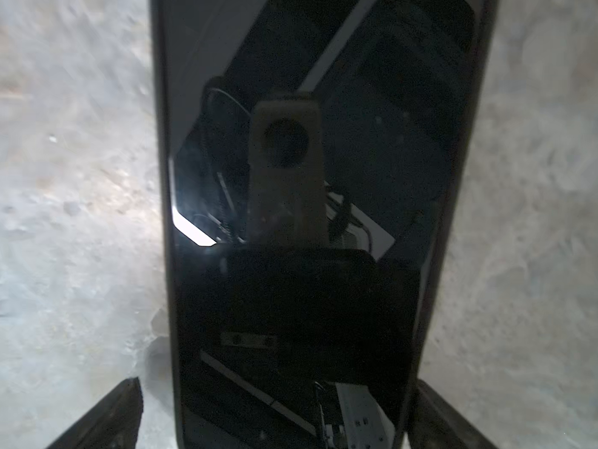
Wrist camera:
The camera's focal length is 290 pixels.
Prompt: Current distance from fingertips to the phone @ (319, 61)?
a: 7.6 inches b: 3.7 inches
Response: b: 3.7 inches

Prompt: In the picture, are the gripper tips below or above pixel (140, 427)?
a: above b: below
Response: a: above

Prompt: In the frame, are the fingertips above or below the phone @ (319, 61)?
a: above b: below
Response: b: below

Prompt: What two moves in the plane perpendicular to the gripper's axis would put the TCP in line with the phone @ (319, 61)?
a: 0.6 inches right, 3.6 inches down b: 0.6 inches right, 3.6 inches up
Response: b: 0.6 inches right, 3.6 inches up

